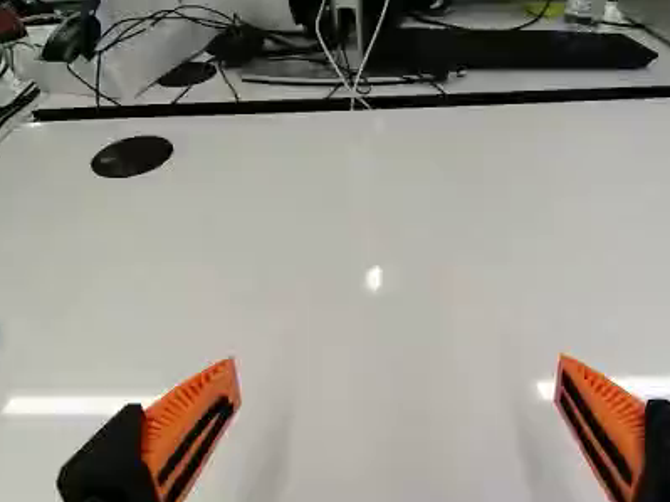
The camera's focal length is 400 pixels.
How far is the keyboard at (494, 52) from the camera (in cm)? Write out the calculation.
Actual size ≈ 42.9 cm
Edge pixels: (373, 52), (654, 52)
Size in pixels = 654 - 373 = 281 px
Distance = focal length · actual size / size in pixels = 400 · 42.9 / 281 = 61.1 cm
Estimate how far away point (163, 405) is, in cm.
14.0
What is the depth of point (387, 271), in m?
0.348
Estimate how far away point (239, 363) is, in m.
0.288
